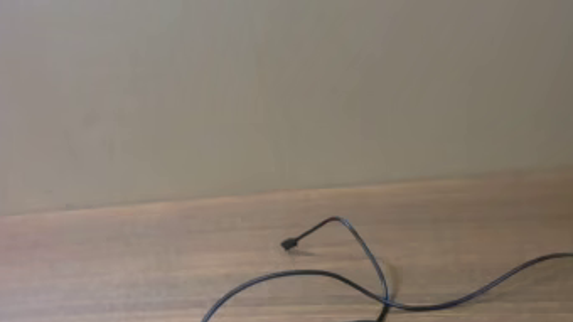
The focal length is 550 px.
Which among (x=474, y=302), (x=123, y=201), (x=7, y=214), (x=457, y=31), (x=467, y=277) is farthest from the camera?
(x=7, y=214)

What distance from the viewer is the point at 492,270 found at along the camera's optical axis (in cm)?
42.5

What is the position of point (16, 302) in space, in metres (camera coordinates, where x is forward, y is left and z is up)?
(0.565, 0.258, -0.138)

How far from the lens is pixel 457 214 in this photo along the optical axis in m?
0.53

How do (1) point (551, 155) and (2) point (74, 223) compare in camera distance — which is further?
(2) point (74, 223)

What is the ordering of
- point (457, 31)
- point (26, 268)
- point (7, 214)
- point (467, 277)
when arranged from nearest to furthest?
point (467, 277), point (457, 31), point (26, 268), point (7, 214)

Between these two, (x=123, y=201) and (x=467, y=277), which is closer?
(x=467, y=277)

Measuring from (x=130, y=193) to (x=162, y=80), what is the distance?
168 mm

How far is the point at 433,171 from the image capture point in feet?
2.03

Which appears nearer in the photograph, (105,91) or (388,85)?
(388,85)

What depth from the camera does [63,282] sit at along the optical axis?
1.919 ft

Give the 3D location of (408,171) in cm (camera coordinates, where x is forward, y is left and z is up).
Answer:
(62.7, -14.4, -1.2)

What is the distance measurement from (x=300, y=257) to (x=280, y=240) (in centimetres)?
4.8

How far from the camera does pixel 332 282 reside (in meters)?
0.47

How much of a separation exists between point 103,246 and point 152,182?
11.7cm

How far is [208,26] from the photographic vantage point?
2.053ft

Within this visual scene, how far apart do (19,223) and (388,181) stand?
1.606 feet

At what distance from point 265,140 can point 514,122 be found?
28.7 centimetres

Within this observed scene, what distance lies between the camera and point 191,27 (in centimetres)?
63.1

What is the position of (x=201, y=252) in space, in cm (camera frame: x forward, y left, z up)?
(57.9, 8.5, -9.5)

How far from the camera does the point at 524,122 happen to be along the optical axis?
1.859ft

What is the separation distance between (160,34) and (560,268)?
0.48m

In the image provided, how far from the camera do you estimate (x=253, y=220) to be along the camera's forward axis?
0.62m
